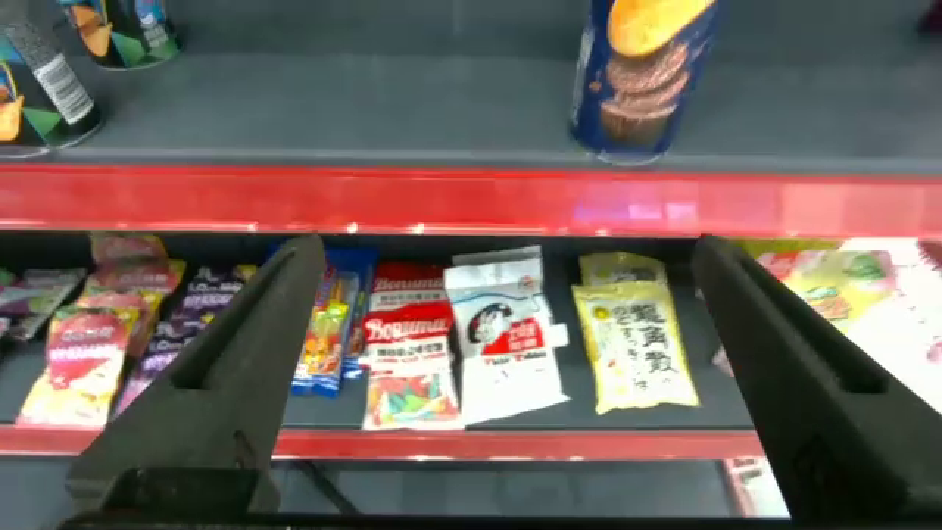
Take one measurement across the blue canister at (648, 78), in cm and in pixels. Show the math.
Real size ≈ 6.1 cm
Edge pixels: (578, 68), (693, 85)
Size in the image = √((693 - 578)² + (85 - 68)²) = 116 px
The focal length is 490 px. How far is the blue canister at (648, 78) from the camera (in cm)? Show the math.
Depth = focal length · real size / size in the image = 490 · 6.1 / 116 = 25.8 cm
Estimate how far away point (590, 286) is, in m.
0.73
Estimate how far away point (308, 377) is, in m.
0.62
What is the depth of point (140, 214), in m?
0.30
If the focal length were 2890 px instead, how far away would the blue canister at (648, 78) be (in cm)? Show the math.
Depth = focal length · real size / size in the image = 2890 · 6.1 / 116 = 152.0 cm
